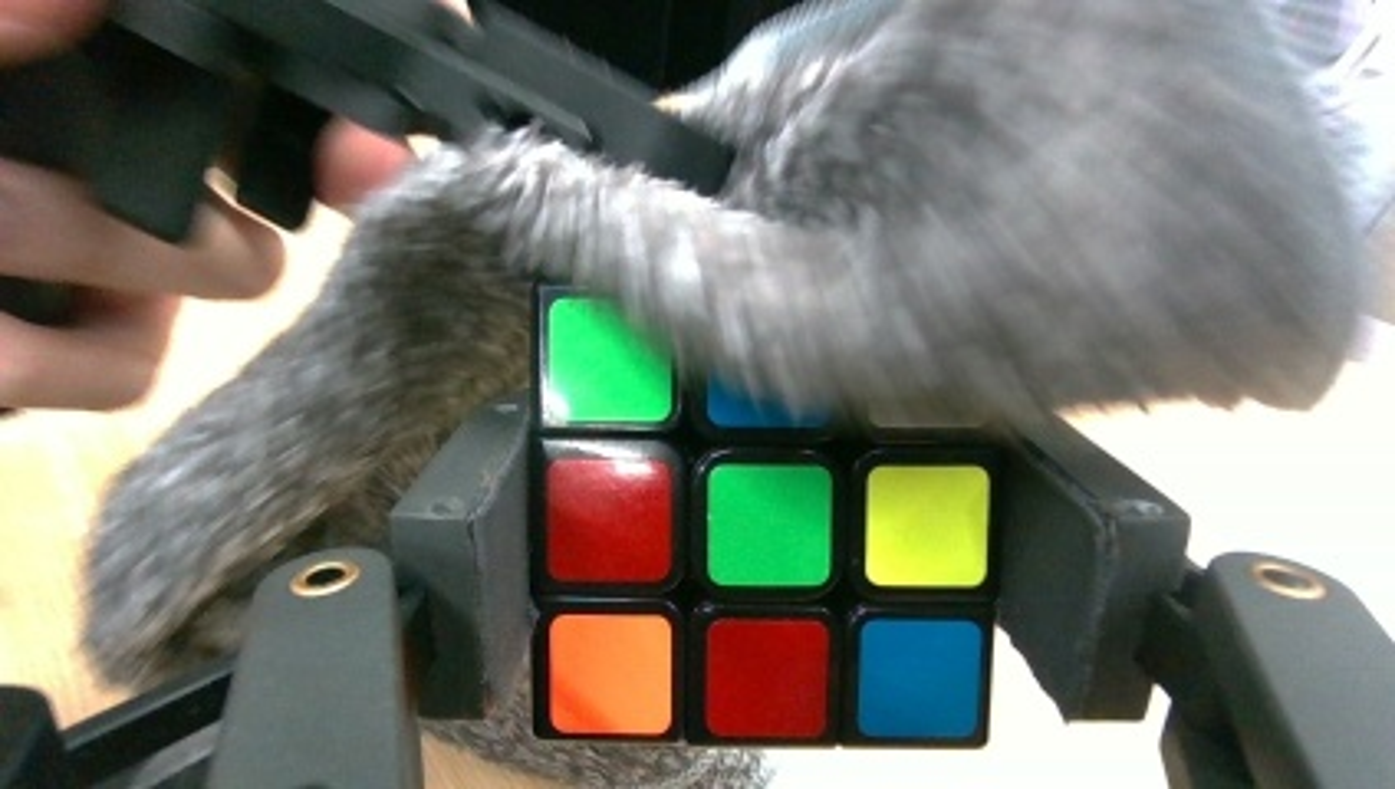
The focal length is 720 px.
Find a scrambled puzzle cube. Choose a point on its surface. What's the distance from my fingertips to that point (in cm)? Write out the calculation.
Where the fingertips would meet: pixel (752, 435), depth ≈ 11.2 cm
Scrambled puzzle cube: pixel (764, 570), depth ≈ 8.5 cm
Forward = object depth - fingertip depth = 8.5 - 11.2 = -2.7 cm
Right of the fingertips ≈ -0.1 cm
Down from the fingertips ≈ 1.5 cm
Straight-line distance = √(forward² + right² + down²) = √((-2.7)² + (-0.1)² + 1.5²) = 3.1 cm
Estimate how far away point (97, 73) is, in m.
0.109
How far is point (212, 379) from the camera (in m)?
0.270
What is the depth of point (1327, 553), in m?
0.284
